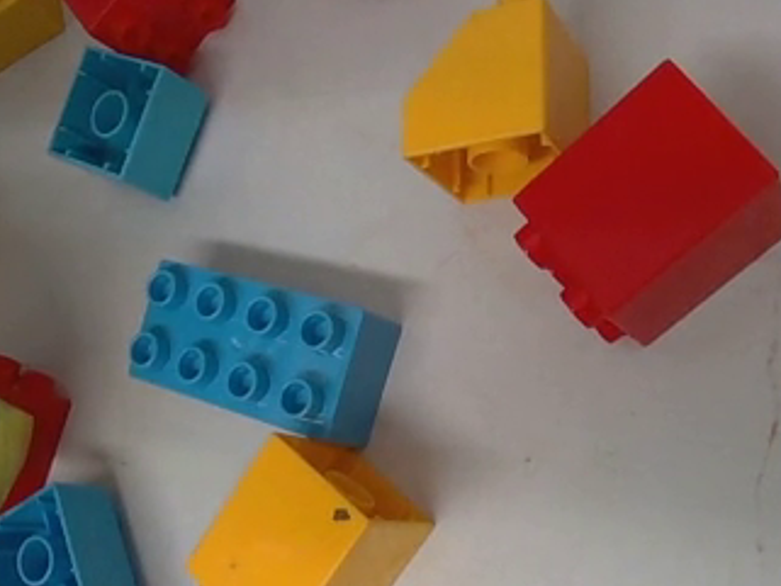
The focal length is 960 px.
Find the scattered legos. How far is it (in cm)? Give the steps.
Location: (266, 353)
Endpoints: (246, 414), (280, 287)
Size in the image = sqrt((280 - 246)^2 + (414 - 287)^2) = 131 px
Real size ≈ 3.1 cm
Distance from the camera = focal length * real size / size in the image = 960 * 3.1 / 131 = 22.7 cm
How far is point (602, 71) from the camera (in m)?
0.214
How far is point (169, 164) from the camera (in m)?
0.259
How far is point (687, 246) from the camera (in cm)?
17.0
